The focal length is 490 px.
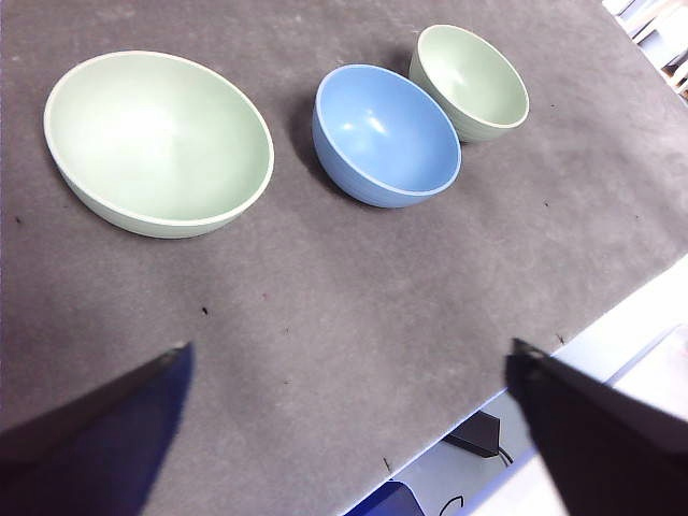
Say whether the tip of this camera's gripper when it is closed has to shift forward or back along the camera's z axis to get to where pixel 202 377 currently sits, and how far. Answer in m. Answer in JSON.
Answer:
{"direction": "forward", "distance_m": 0.174}

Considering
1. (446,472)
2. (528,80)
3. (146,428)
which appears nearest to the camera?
(446,472)

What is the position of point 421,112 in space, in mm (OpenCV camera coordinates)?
(66, -138, 460)

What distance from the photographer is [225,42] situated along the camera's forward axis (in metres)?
0.45

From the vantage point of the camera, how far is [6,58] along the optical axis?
13.88 inches

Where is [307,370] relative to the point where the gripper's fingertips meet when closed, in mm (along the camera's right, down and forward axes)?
(-30, 50, 205)

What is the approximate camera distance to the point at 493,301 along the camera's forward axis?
0.45 metres

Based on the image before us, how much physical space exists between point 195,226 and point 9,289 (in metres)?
0.11

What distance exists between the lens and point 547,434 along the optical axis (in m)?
0.10

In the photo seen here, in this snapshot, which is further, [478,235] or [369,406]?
[478,235]

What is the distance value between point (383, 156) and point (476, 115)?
164 millimetres

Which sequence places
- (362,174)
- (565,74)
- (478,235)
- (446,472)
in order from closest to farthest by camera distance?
(446,472) → (362,174) → (478,235) → (565,74)

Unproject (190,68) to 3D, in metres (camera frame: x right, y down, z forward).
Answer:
(-0.116, -0.137, 0.352)

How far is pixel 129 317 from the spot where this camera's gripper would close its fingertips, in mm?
221

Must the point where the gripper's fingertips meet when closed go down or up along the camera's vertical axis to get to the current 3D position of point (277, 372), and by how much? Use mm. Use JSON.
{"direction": "down", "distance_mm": 50}

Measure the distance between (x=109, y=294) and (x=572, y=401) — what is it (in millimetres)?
288

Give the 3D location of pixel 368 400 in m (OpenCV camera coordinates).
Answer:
(0.003, 0.028, 0.097)

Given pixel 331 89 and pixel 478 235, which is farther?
pixel 478 235

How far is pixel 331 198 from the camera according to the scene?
16.60 inches

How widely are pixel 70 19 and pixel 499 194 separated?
0.42m

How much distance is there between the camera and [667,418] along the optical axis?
80 mm

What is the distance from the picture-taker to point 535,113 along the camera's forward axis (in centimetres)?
63.5

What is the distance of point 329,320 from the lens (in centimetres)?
36.3

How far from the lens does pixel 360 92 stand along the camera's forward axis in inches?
17.58

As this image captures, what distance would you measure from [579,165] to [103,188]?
545mm

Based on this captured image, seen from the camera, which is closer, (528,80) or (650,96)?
(528,80)

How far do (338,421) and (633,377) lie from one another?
0.51 meters
